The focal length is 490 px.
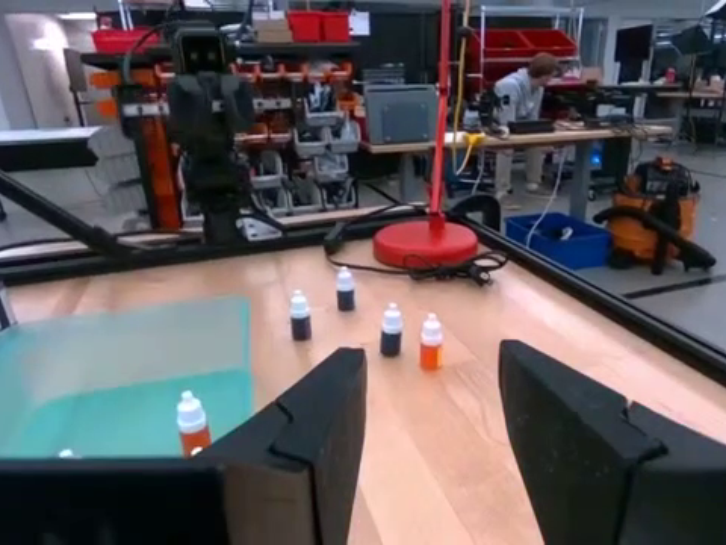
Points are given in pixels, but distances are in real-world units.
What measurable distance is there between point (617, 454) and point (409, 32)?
448.6 centimetres

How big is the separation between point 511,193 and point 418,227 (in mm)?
3238

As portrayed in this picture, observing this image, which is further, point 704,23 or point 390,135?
point 704,23

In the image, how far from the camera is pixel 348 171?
241.7 centimetres

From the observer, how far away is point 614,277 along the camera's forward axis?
2.62 m

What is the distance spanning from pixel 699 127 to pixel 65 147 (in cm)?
601.3

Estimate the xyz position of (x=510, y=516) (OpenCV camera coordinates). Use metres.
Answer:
(0.084, 0.139, 0.272)

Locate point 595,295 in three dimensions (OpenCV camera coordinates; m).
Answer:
(0.248, 0.025, 0.507)

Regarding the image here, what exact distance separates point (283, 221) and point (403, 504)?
23.69 inches

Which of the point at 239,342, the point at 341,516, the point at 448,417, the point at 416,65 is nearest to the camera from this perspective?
the point at 341,516

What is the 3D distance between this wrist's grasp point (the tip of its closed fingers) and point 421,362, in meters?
0.32

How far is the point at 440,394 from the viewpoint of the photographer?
38.6 centimetres

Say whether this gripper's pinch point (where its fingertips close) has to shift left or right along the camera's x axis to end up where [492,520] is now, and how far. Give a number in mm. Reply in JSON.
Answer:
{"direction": "right", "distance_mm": 58}

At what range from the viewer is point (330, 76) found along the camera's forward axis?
2279mm

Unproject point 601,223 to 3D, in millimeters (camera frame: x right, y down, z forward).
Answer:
(1431, -296, 2858)

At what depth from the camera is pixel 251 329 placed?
0.51 metres

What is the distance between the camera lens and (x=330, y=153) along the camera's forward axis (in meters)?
2.30

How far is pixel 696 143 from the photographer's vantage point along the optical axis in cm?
514.6

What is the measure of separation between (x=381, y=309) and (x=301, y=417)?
46.7 centimetres

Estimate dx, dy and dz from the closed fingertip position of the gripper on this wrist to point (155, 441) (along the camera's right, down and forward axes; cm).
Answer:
(-16.4, 10.1, 24.4)

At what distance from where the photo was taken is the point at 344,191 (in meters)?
2.46

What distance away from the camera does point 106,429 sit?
0.37 metres

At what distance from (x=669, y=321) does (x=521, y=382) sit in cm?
43.2

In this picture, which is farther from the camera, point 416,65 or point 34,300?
point 416,65

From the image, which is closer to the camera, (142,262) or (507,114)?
(142,262)

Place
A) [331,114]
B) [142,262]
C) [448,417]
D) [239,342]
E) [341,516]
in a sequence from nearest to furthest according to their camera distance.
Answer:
[341,516] → [448,417] → [239,342] → [142,262] → [331,114]

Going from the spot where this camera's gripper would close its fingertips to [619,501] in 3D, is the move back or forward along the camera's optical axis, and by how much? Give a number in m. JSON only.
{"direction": "back", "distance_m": 0.049}
